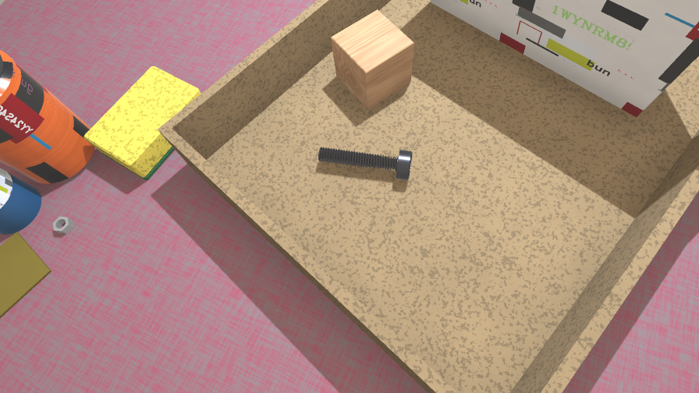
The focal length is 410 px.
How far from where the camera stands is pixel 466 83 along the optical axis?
0.485 m

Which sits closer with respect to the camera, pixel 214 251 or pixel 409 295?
pixel 409 295

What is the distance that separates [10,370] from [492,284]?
46.0cm

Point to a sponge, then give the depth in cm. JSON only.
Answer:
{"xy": [141, 122], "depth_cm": 45.2}

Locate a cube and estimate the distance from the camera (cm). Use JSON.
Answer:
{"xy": [373, 58], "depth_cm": 42.8}

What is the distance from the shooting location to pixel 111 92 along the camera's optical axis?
1.713 ft

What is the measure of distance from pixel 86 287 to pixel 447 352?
1.179 ft

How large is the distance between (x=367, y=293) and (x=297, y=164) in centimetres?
16.0

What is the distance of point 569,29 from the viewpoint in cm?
41.0

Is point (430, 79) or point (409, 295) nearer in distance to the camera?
point (409, 295)

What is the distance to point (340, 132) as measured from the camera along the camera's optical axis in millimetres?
469

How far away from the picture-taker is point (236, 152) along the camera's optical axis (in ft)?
1.537

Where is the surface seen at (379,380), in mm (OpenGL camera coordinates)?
(26, -161, -364)

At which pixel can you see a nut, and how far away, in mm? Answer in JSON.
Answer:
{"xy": [61, 222], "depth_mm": 447}

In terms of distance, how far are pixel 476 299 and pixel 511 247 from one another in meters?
0.063

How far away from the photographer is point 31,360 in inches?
15.45

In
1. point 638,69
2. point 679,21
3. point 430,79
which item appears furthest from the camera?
point 430,79

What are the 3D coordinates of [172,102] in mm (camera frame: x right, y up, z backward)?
(-197, 105, -461)

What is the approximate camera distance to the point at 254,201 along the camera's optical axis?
441 mm

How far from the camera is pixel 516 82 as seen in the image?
480 mm

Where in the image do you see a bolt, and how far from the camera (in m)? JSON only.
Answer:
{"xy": [370, 160], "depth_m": 0.430}
